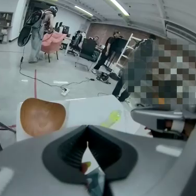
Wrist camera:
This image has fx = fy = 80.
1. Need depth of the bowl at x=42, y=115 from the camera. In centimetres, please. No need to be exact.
38 centimetres
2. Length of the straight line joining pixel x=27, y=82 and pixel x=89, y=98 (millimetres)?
1103 millimetres
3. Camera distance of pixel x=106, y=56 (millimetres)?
2210 millimetres
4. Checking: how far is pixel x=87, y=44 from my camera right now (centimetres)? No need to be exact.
218 centimetres
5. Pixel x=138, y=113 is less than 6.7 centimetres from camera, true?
No
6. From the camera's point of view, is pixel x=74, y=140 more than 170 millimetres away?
No
